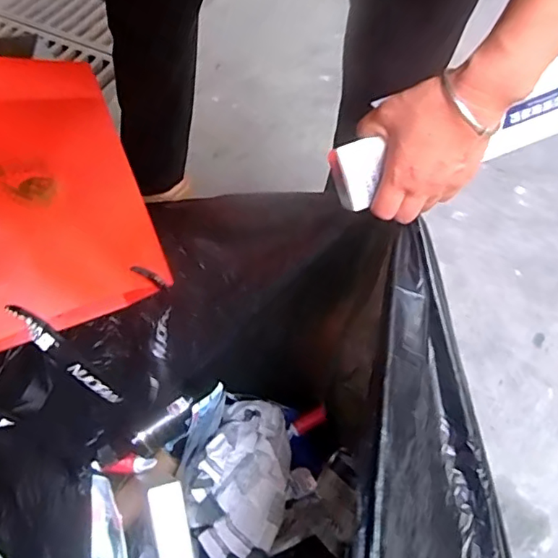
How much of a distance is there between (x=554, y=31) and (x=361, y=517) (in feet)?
1.103

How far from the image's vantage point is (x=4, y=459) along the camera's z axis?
57.7cm

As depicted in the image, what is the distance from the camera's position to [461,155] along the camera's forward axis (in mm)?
415

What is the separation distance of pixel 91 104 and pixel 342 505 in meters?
0.588

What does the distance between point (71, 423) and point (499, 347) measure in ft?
2.102

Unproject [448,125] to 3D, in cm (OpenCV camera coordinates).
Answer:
(12.2, -11.2, 40.4)

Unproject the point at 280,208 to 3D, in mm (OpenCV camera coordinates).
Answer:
(1, -70, 537)

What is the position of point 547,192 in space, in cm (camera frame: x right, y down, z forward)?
(49.1, -16.1, 104.7)

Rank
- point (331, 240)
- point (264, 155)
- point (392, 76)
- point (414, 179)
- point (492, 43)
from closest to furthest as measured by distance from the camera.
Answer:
point (492, 43) < point (414, 179) < point (392, 76) < point (331, 240) < point (264, 155)

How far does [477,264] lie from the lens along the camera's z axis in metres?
0.985

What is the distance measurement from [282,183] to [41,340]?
0.745 meters

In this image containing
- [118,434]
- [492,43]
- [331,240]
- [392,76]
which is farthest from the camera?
[118,434]

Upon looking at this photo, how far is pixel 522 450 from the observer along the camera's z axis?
797 mm

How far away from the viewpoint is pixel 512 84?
381 mm

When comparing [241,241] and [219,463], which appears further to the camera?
[219,463]

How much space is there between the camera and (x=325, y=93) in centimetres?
115.9

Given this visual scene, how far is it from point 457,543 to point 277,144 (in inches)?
32.18

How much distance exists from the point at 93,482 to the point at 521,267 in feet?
2.516

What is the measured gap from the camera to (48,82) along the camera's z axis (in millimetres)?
517

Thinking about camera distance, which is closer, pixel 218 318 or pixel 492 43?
pixel 492 43

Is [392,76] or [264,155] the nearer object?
[392,76]

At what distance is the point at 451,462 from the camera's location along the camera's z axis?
475mm

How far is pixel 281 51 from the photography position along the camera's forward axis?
124.0 cm
